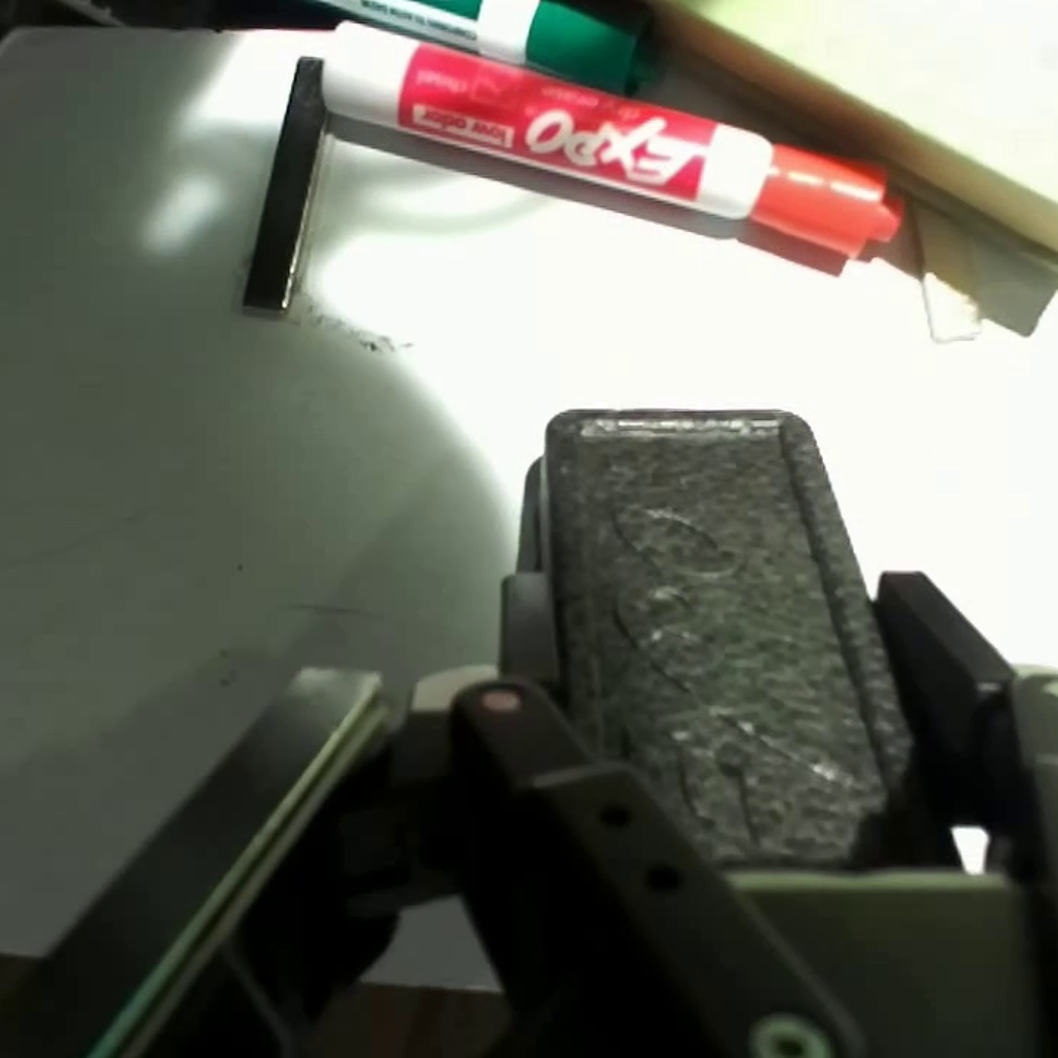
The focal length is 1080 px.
How far is the white board at (110, 634) from me, looking through this camera? Tell me briefly.
Close to 22.8 centimetres.

What size is the red marker at (610, 140) along its longest edge? Answer in a sentence.
That's around 12.0 centimetres.

Depth comparison between the whiteboard eraser at (691, 531) and the green marker at (585, 43): which is farther? Answer in a sentence.
The green marker is deeper.

